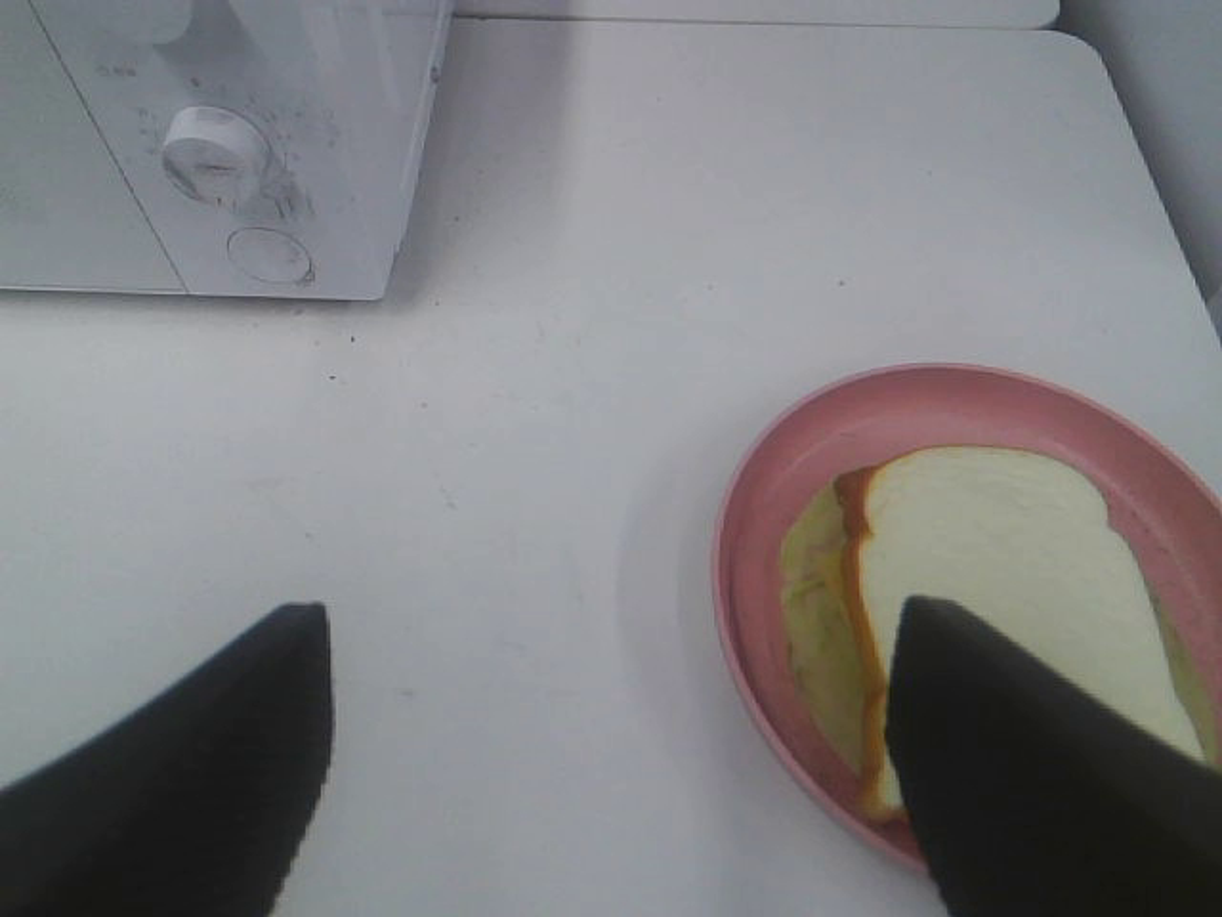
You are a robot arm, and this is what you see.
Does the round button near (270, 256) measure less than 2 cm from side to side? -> no
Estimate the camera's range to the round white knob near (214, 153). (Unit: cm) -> The camera is 35.8 cm from the round white knob near (214, 153).
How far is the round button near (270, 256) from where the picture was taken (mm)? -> Approximately 429 mm.
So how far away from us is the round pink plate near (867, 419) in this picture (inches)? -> About 16.4 in from the camera.
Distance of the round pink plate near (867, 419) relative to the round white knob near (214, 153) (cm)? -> Approximately 28.4 cm.
